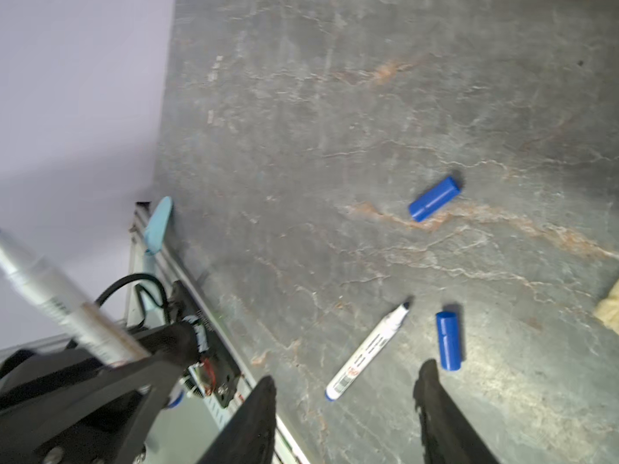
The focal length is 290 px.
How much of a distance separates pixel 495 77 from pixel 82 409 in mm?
275

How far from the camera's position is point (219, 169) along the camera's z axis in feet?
1.311

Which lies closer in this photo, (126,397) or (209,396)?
(126,397)

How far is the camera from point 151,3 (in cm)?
46.7

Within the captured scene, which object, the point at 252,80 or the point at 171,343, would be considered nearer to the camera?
the point at 171,343

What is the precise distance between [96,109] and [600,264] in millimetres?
644

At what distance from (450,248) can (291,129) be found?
0.621ft

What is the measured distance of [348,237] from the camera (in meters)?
0.253

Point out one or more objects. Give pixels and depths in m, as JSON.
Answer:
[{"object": "uncapped pen", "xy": [369, 349], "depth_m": 0.229}, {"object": "white pen", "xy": [52, 296], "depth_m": 0.135}]

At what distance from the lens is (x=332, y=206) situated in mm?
263

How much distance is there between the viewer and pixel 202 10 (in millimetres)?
405

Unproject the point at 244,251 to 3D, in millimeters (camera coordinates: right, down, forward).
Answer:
(-76, 22, 372)

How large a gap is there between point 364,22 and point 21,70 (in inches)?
19.01

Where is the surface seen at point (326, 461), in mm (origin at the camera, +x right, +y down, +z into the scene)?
(19, 214, 295)

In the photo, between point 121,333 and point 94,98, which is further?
point 94,98

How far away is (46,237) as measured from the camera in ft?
1.908

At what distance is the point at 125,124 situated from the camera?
21.27 inches

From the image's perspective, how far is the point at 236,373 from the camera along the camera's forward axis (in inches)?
15.81
